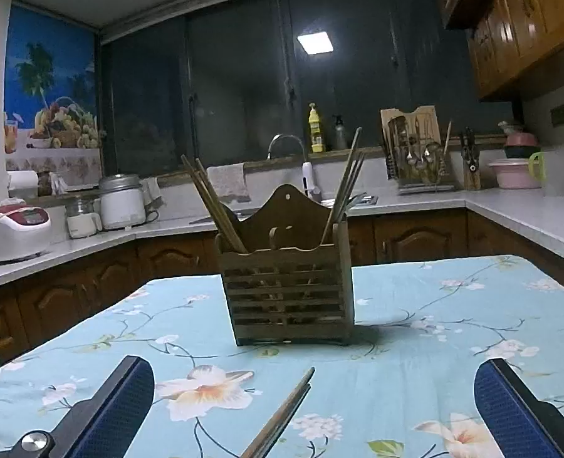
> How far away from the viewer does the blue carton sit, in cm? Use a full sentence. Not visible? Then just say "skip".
skip
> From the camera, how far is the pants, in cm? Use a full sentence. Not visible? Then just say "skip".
skip
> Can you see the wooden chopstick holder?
yes
